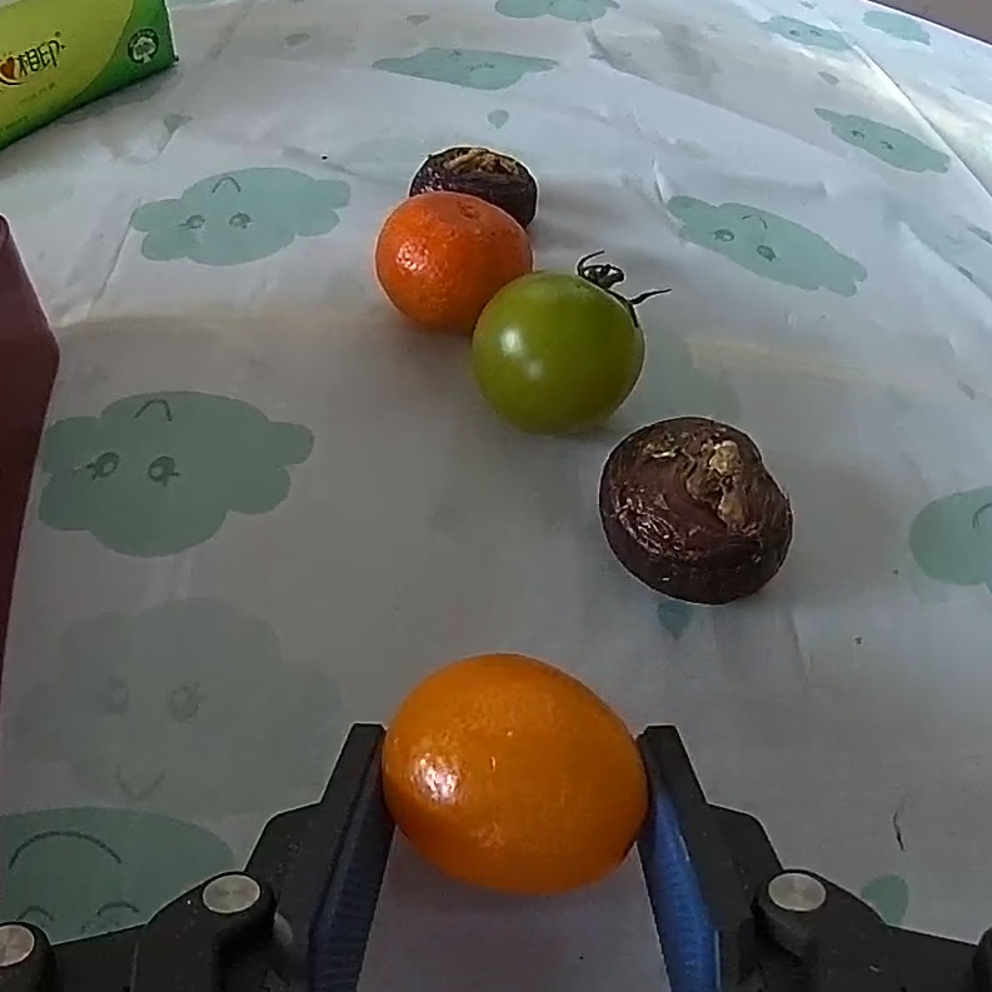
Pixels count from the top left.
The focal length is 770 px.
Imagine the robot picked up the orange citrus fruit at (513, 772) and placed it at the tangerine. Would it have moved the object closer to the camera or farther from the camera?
Farther

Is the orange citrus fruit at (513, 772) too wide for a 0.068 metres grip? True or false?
False

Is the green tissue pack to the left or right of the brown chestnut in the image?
Left

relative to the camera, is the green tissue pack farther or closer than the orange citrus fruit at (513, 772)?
Farther

